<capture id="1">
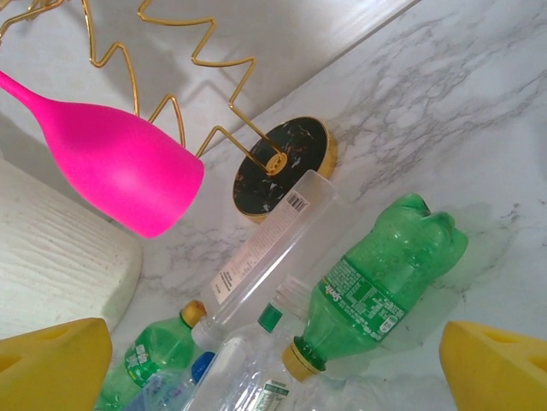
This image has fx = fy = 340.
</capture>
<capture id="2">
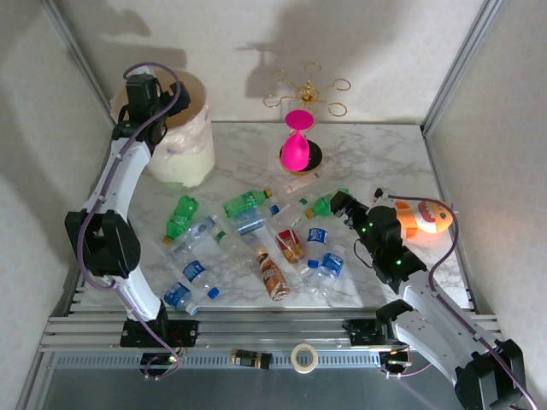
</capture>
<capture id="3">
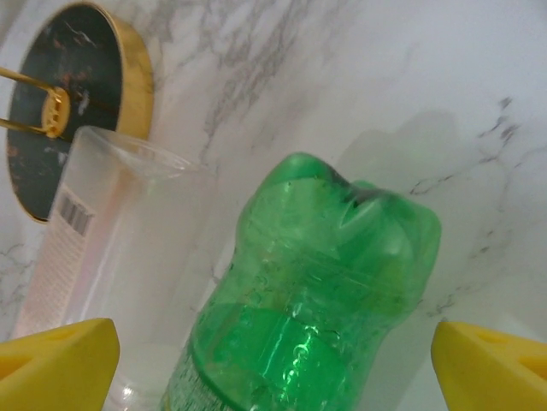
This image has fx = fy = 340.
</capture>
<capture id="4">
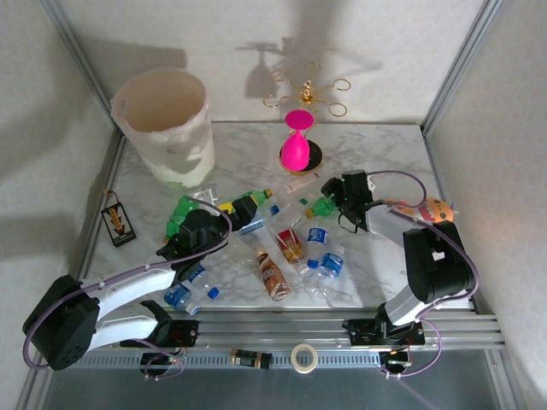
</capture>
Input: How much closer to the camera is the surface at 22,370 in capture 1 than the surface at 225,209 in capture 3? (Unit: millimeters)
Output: 109mm
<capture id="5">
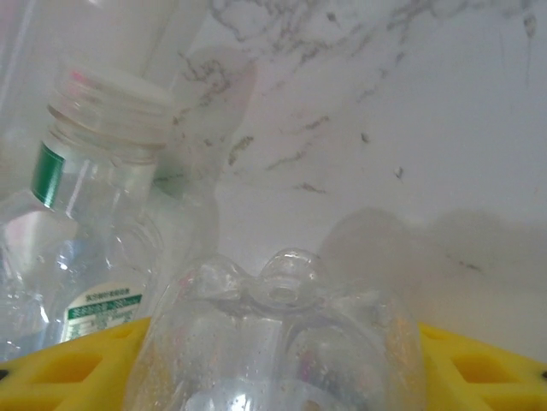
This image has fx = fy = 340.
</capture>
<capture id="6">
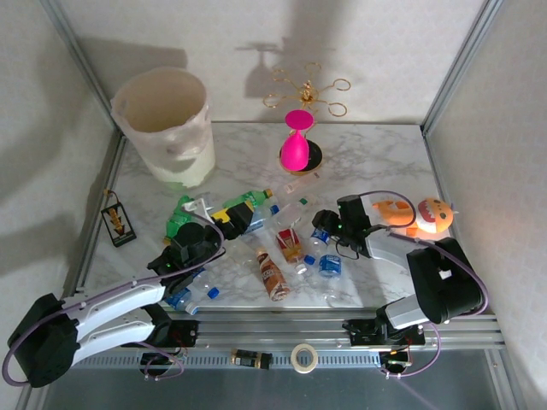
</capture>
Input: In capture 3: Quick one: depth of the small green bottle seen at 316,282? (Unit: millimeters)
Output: 86mm
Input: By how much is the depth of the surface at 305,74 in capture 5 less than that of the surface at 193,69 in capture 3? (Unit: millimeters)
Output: 82mm
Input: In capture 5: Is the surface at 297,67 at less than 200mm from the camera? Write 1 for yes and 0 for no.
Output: 1
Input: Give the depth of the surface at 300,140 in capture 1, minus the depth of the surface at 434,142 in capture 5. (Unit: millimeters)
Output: 335mm
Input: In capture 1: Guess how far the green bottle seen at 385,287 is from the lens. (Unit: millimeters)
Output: 224mm
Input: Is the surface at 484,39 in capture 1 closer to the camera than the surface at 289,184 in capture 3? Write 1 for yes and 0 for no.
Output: 0
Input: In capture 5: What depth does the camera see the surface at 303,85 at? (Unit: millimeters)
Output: 112mm
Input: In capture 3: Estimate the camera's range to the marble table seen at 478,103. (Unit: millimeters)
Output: 119mm
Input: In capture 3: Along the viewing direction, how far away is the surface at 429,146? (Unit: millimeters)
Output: 126mm
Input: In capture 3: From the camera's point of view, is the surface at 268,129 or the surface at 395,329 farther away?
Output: the surface at 268,129
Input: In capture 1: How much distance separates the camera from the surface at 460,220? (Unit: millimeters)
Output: 267mm
